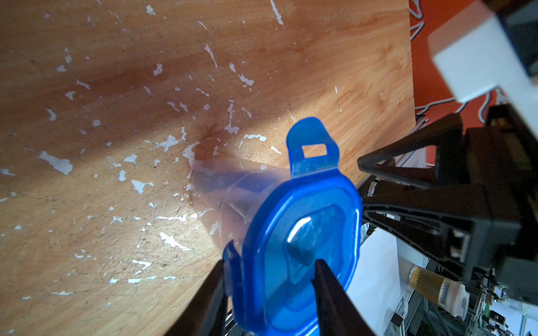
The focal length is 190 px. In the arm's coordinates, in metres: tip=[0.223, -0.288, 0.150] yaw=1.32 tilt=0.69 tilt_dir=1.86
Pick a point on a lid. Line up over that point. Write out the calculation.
Lid: pixel (307, 219)
Spot straight below the gripper: (272, 269)
Offset right in the picture ~ 0.016 m
Offset up in the picture ~ 0.024 m
Picture right, in the arm's axes = (cos(yaw), sin(yaw)) = (cos(1.32), sin(1.32)) = (0.248, 0.969)
Picture up, in the arm's axes = (-sin(yaw), cos(yaw)) = (-0.969, 0.248)
Move = offset right * picture right + offset up * picture up = 0.016 * (0.248, 0.969) + 0.024 * (-0.969, 0.248) = (-0.019, 0.021) m
New position = tip + move = (0.223, -0.288) + (-0.019, 0.021) = (0.204, -0.267) m
Distance to move = sqrt((-0.019)**2 + 0.021**2) = 0.028 m
Already lined up (within 0.02 m)? 0.028 >= 0.02, so no
